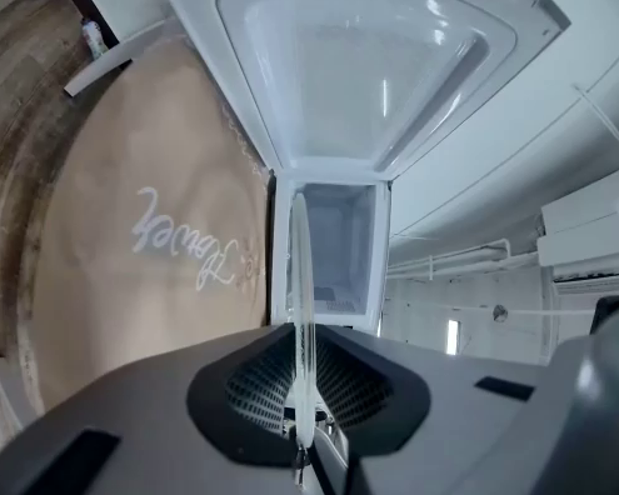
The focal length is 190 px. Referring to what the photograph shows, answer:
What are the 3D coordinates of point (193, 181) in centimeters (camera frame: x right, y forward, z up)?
(-9.5, 13.4, 5.3)

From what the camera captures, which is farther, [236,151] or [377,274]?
[377,274]

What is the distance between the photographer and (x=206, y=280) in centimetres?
16.9

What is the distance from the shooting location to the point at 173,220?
11.7cm

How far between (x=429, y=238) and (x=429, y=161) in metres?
2.106

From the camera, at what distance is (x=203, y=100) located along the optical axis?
12.1 centimetres

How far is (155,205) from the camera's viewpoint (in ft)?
0.321

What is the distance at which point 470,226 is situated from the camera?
2.043 meters

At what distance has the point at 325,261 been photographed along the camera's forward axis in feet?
2.104

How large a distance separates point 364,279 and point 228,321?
0.290 meters

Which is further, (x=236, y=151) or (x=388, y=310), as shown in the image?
(x=388, y=310)

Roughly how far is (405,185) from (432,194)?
0.313 metres

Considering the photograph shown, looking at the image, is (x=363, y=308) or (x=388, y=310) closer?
(x=363, y=308)

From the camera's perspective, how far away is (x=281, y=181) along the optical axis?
1.216 feet

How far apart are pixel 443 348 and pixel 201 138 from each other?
465.8cm

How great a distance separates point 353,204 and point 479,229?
264.9cm

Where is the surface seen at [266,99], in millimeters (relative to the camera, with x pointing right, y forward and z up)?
(-40, 150, 143)

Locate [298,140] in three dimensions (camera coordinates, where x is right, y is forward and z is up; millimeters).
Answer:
(-15, 240, 149)

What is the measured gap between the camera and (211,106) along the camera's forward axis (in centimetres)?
13.7

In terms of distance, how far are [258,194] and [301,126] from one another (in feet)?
0.481

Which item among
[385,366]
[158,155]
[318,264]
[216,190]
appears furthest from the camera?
[318,264]

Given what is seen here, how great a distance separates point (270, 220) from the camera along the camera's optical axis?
40.6cm

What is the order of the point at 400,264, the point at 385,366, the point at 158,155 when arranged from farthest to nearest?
the point at 400,264
the point at 158,155
the point at 385,366
